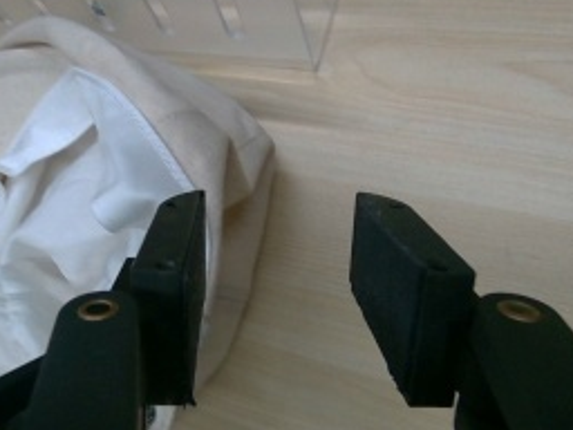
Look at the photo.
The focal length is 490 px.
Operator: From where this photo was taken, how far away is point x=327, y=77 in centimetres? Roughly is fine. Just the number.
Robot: 25
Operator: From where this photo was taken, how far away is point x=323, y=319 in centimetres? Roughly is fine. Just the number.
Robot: 21
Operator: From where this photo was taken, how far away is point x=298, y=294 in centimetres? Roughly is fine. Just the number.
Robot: 22
